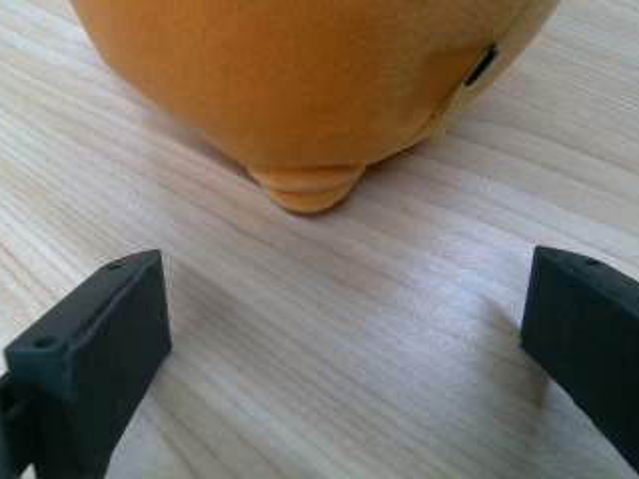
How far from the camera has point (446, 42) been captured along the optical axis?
7.1cm

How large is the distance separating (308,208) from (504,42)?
6.0cm

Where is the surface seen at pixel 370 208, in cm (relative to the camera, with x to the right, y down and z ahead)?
(1.4, -0.9, 12.1)

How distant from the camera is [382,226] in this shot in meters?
0.12

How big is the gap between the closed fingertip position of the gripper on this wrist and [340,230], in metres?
0.01

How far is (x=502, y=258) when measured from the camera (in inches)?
4.51

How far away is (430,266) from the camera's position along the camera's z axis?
0.11m

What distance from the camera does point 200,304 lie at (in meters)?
0.11

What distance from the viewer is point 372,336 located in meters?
0.10

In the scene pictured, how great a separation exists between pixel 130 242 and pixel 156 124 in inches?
1.65

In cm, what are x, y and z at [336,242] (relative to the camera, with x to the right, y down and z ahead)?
(0.4, 0.1, 11.6)

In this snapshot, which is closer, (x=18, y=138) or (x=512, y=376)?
(x=512, y=376)

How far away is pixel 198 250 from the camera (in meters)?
0.11

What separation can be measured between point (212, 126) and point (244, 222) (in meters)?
0.03

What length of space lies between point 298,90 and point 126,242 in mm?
67

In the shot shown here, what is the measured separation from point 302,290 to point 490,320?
46 mm

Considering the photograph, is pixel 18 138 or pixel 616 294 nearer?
pixel 616 294

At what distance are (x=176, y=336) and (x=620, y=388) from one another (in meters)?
0.09

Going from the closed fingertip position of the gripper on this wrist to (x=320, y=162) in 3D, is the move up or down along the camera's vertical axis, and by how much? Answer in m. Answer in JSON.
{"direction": "up", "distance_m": 0.024}

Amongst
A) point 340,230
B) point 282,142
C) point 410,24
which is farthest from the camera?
point 340,230

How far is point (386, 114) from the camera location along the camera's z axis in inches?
3.30

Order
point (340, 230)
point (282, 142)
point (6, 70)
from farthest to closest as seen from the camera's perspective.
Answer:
point (6, 70)
point (340, 230)
point (282, 142)

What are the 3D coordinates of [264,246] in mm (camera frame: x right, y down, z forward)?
(-15, 2, 115)

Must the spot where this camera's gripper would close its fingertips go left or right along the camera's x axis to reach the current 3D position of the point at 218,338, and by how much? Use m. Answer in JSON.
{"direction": "left", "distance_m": 0.030}

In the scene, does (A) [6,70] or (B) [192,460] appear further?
(A) [6,70]

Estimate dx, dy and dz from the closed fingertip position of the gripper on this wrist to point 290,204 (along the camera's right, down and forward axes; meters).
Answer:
(-0.014, -0.016, 0.001)

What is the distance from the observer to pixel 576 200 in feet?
0.41
